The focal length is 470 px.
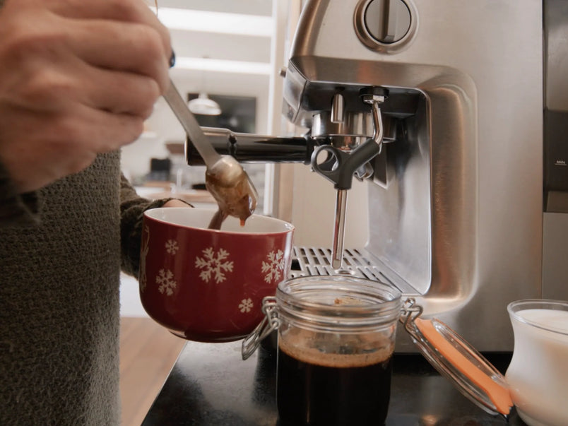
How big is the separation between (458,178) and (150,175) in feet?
16.8

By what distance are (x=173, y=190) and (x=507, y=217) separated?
371 cm

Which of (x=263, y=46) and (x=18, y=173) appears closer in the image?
(x=18, y=173)

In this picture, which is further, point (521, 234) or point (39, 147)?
point (521, 234)

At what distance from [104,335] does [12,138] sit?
0.93 ft

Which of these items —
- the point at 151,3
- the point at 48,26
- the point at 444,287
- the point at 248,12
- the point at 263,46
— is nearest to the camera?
the point at 48,26

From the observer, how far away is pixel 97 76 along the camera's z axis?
0.78ft

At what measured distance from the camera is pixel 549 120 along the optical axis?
49 centimetres

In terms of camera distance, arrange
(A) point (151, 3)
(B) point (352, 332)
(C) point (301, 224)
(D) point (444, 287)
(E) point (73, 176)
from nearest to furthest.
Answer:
1. (B) point (352, 332)
2. (E) point (73, 176)
3. (D) point (444, 287)
4. (C) point (301, 224)
5. (A) point (151, 3)

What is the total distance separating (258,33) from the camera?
2640 mm

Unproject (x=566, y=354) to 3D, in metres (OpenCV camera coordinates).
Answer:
(0.20, 0.10, 0.32)

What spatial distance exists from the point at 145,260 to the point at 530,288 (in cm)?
39

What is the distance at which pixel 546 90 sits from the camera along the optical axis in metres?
0.49

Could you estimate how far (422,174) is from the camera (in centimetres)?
53

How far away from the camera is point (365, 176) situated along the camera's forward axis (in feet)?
2.19

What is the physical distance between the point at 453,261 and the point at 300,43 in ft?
0.88

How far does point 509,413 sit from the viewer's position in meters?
0.36

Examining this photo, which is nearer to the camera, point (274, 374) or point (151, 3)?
point (274, 374)

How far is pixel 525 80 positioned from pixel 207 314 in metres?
0.40

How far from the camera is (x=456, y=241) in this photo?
48cm

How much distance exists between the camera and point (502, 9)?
48cm

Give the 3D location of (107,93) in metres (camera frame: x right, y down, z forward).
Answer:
(-0.09, -0.06, 0.24)

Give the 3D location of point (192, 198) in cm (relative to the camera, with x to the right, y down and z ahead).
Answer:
(-61, -10, 319)
